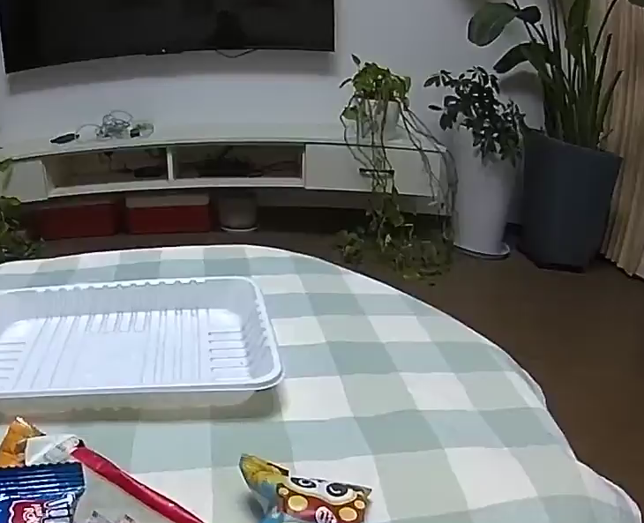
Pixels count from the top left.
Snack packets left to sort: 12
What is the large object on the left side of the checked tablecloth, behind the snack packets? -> An empty white plastic tray
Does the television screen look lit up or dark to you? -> The television screen looks dark.
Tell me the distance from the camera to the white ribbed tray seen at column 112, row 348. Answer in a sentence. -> From where the picture was taken, the white ribbed tray seen at column 112, row 348 is about 0.45 meters away.
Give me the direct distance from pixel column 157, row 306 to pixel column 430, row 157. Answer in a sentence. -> The distance separating pixel column 157, row 306 and pixel column 430, row 157 is roughly 1.69 meters.
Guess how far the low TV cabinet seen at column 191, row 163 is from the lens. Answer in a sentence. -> The z-distance from the camera to the low TV cabinet seen at column 191, row 163 is 2.11 meters.
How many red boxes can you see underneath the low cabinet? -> Two
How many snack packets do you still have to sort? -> 12 packets
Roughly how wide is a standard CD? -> About 12 centimetres
